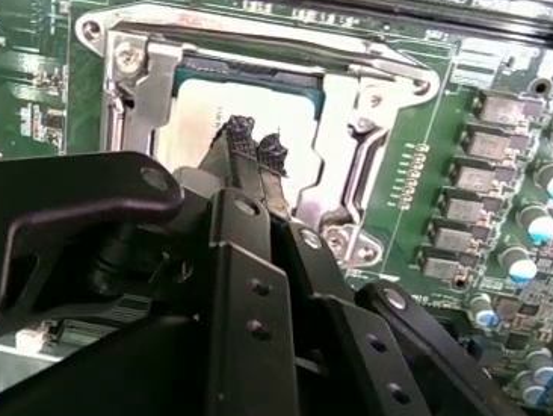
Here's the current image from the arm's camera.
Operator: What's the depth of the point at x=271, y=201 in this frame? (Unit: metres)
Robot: Roughly 0.135 metres from the viewpoint.
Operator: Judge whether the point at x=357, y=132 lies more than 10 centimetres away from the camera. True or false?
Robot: true
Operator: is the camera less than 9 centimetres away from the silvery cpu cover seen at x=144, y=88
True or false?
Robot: false
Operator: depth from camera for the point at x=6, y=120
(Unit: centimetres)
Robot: I'd estimate 17.9 centimetres.
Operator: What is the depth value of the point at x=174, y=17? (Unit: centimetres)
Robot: 16.2 centimetres or so.
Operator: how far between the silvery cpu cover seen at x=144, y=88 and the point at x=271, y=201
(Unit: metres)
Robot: approx 0.058 metres
